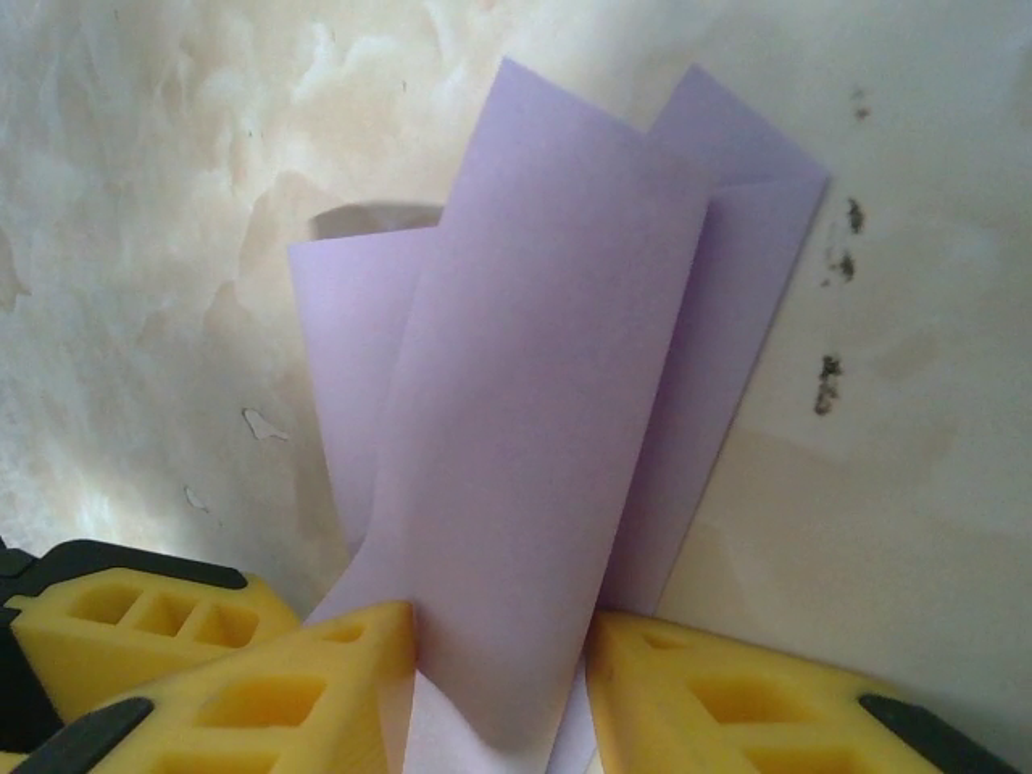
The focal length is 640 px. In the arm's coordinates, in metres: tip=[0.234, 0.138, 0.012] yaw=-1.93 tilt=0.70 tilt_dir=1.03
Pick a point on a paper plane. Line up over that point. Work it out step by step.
Paper plane: pixel (532, 403)
Where the gripper would land: (520, 633)
Offset right in the image ≈ 0.005 m
Offset up in the image ≈ 0.038 m
Image right, in the arm's axes = (cos(yaw), sin(yaw)) = (cos(-1.93), sin(-1.93)) = (-0.352, -0.936)
Image up, in the arm's axes = (-sin(yaw), cos(yaw)) = (0.936, -0.352)
Move = offset right × image right + offset up × image up = 0.005 × (-0.352, -0.936) + 0.038 × (0.936, -0.352) = (0.034, -0.018) m
Goal = tip + move = (0.234, 0.138) + (0.034, -0.018) = (0.268, 0.120) m
Length of the move = √(0.034² + (-0.018)²) = 0.038 m
Lined up already (within 0.02 m)? 0.038 ≥ 0.02, so no
